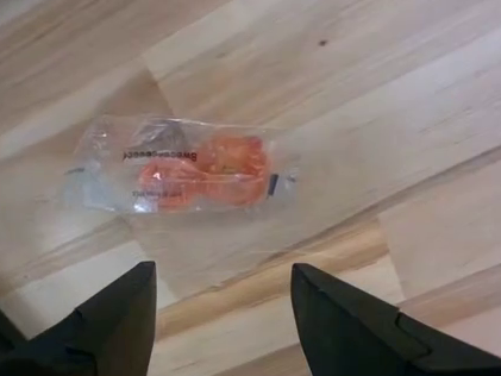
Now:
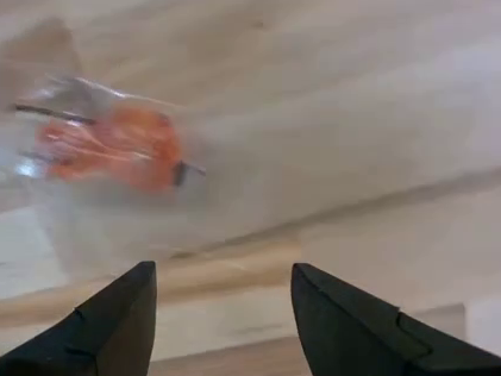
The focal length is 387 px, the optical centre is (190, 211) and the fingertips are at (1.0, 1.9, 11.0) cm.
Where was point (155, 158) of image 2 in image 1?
[250, 176]
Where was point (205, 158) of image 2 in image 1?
[292, 166]
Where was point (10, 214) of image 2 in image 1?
[118, 249]
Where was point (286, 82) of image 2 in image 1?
[353, 85]
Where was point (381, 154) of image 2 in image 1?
[442, 131]
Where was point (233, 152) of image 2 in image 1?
[316, 156]
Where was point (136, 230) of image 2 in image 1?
[235, 241]
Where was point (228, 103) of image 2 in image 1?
[307, 114]
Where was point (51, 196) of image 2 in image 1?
[155, 226]
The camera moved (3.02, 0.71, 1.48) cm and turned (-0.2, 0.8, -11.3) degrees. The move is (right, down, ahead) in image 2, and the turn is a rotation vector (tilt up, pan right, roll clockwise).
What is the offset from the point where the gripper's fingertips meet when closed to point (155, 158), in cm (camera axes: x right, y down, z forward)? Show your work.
Match in image 1: (250, 176)
Lens distortion: small
Corrected for the turn = (250, 176) rotated by (0.2, -0.8, 11.3) degrees = (250, 187)
Parallax in x = 250 − 155 = 95 px
Pixels from centre = 250 − 190 = 60 px
Depth = (focal length × move right − pixels from centre × move ahead) / parallax = (387 × 3.02 − 60 × 1.48) / 95 = (1168.74 − 88.8) / 95 = 1079.94 / 95 = 11.4 cm
Right of the camera = (x − centre x) × depth / focal length = (155 − 190) × 11.4 / 387 = -1.0 cm
Down from the camera = (y − centre y) × depth / focal length = (158 − 211) × 11.4 / 387 = -1.6 cm
Offset = (right, down, depth) − fingertips = (-1.0, -1.6, 11.4) − (1.0, 1.9, 11.0) = (-2.0, -3.5, 0.4) cm
Would the fingertips close on that exact spot? no
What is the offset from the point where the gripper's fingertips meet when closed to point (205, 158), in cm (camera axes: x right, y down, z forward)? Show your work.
Match in image 1: (292, 166)
Lens distortion: small
Corrected for the turn = (292, 166) rotated by (0.2, -0.8, 11.3) degrees = (293, 185)
Parallax in x = 293 − 205 = 88 px
Pixels from centre = 293 − 190 = 103 px
Depth = (focal length × move right − pixels from centre × move ahead) / parallax = (387 × 3.02 − 103 × 1.48) / 88 = (1168.74 − 152.44) / 88 = 1016.3 / 88 = 11.5 cm
Right of the camera = (x − centre x) × depth / focal length = (205 − 190) × 11.5 / 387 = 0.4 cm
Down from the camera = (y − centre y) × depth / focal length = (158 − 211) × 11.5 / 387 = -1.6 cm
Offset = (right, down, depth) − fingertips = (0.4, -1.6, 11.5) − (1.0, 1.9, 11.0) = (-0.6, -3.5, 0.5) cm
Would the fingertips close on that exact spot? no
